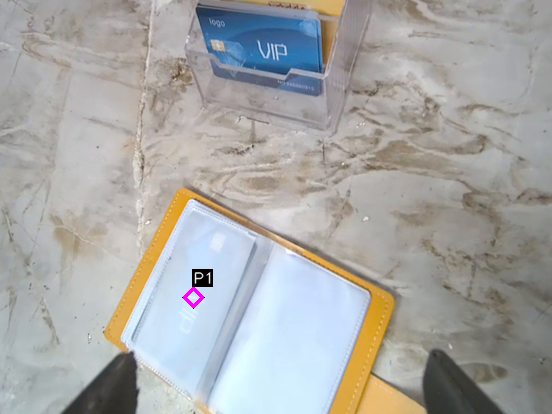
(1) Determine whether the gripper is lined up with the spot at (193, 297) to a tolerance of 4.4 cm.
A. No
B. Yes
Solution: A. No
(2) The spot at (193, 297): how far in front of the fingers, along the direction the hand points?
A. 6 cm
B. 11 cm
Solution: B. 11 cm
